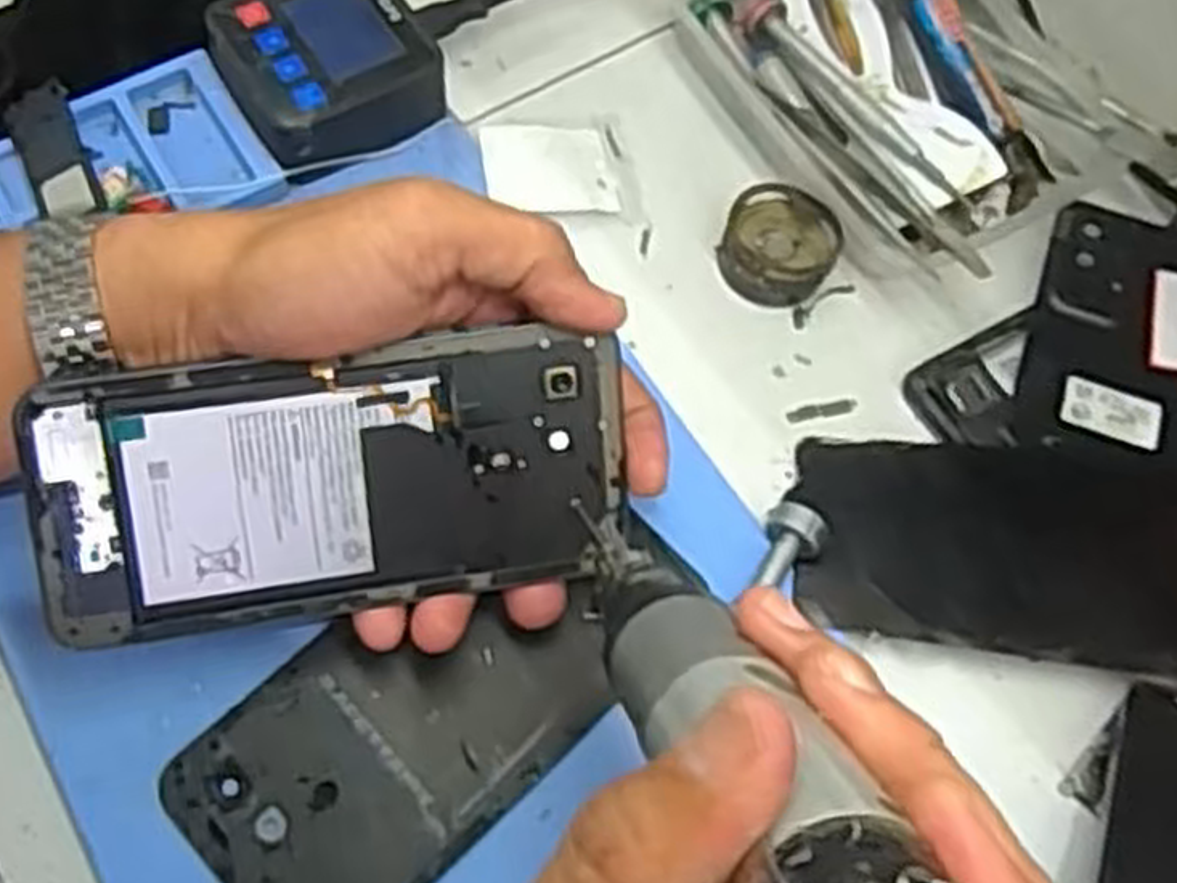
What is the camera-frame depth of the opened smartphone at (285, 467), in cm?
34.8
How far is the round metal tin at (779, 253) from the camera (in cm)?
45.0
